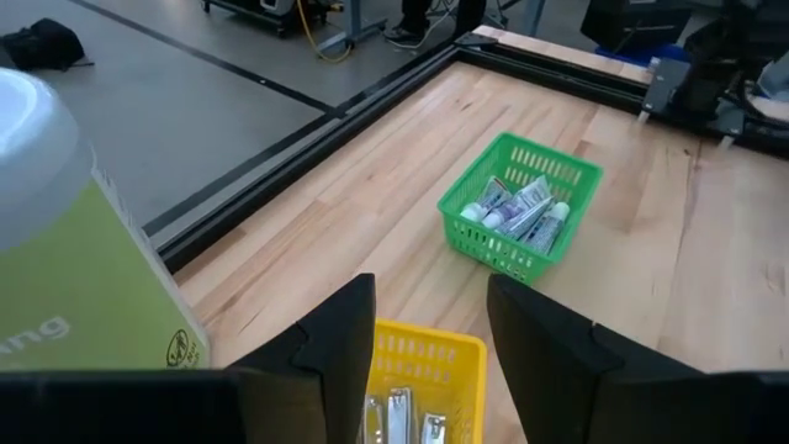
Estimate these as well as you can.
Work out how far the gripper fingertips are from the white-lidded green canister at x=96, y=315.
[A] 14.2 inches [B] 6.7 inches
[B]
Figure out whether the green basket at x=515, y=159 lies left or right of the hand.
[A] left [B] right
[B]
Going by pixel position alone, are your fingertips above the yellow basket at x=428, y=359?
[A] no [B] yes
[B]
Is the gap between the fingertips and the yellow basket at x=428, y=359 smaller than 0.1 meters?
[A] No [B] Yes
[A]
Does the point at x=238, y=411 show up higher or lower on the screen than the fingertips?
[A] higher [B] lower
[B]
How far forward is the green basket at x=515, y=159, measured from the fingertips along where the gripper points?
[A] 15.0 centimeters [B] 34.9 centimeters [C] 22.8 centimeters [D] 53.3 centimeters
[B]
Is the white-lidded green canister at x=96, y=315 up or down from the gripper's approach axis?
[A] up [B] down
[B]
